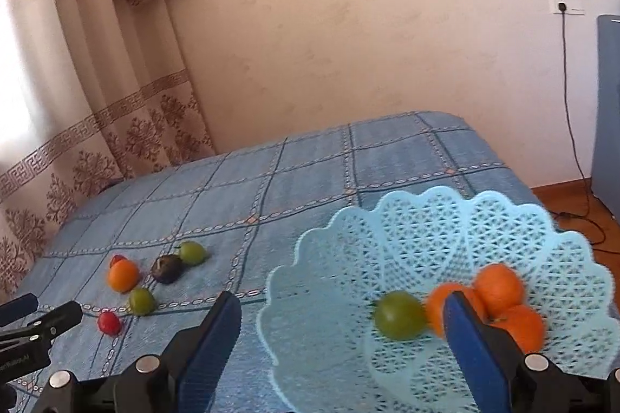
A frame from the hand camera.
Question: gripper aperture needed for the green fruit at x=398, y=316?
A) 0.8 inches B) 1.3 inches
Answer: B) 1.3 inches

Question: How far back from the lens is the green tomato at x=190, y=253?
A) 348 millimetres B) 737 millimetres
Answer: A) 348 millimetres

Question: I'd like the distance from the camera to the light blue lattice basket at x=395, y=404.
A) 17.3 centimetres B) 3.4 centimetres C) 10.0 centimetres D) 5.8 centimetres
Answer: A) 17.3 centimetres

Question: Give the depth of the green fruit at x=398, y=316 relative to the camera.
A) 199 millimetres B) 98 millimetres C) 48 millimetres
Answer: A) 199 millimetres

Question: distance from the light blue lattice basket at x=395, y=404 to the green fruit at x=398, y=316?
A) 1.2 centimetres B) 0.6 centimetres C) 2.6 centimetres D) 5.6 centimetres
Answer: D) 5.6 centimetres

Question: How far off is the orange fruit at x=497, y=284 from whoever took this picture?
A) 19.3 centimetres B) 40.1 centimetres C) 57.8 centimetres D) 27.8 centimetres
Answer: A) 19.3 centimetres

